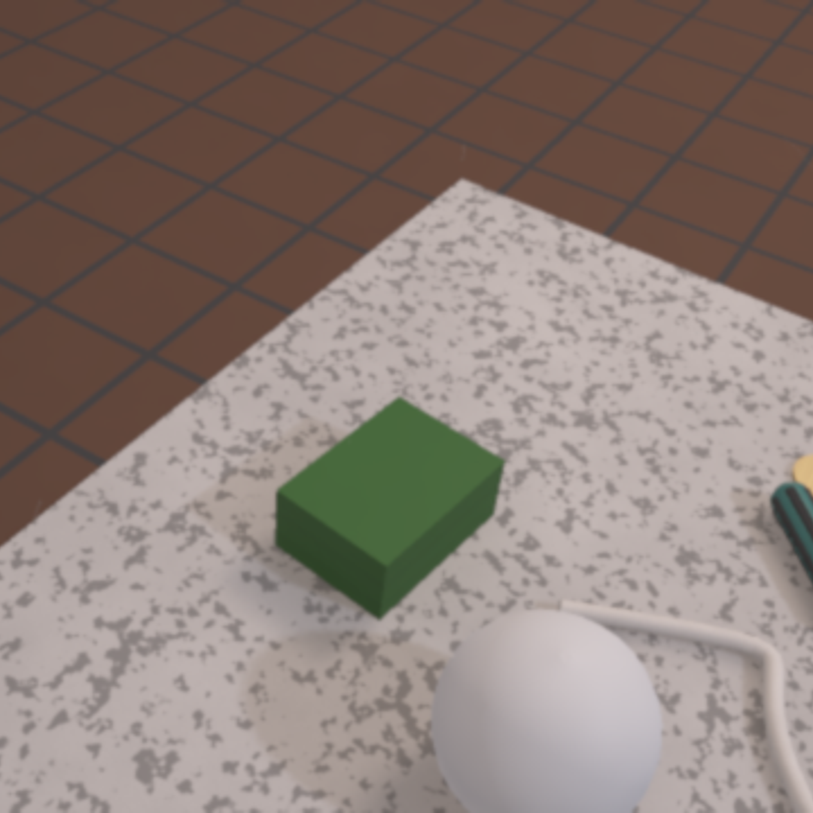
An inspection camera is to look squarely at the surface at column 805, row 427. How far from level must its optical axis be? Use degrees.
approximately 90°
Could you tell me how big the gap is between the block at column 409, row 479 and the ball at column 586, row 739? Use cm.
approximately 3.6cm
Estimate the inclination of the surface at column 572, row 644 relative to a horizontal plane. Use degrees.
approximately 10°
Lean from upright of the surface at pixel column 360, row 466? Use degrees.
approximately 90°
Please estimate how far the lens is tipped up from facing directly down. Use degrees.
approximately 48°
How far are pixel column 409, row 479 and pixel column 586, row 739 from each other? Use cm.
approximately 11.2cm
